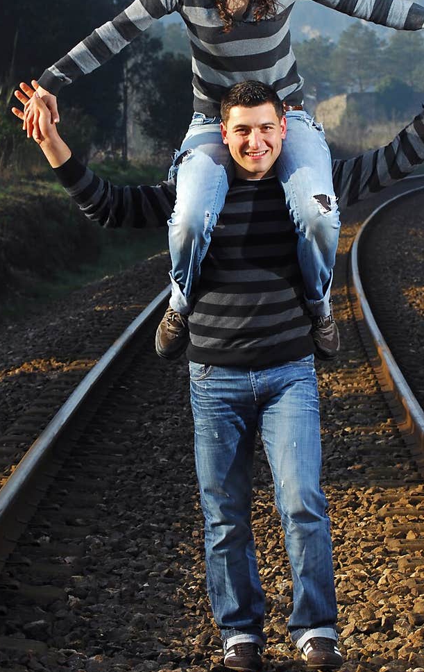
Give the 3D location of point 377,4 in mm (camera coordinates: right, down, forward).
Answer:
(536, -1070, 3769)

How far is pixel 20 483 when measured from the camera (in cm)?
573

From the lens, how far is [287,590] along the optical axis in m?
4.88

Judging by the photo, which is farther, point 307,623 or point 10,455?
point 10,455

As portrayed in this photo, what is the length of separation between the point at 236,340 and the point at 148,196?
0.58 meters

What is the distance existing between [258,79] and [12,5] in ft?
103

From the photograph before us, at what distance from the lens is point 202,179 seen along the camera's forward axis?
3461mm

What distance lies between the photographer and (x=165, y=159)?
38.5m

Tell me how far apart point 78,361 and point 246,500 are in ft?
18.5

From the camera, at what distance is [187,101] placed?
39470mm

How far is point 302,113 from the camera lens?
374cm

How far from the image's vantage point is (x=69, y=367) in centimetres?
913

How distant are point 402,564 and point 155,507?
4.69 ft

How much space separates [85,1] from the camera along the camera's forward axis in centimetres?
3864

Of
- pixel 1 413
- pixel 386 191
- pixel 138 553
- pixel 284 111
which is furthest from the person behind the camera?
pixel 386 191

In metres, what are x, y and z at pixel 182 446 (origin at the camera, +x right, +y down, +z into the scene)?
(-0.17, 0.66, 7.08)

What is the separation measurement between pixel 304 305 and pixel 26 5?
104 ft

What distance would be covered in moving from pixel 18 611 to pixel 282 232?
6.36ft

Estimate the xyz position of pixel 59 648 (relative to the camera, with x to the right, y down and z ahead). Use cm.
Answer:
(-55, 113, 432)

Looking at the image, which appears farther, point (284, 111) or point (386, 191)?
point (386, 191)

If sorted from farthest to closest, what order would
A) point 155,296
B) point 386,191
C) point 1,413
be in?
point 386,191, point 155,296, point 1,413

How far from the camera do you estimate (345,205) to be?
410cm

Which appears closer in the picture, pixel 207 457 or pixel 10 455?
pixel 207 457
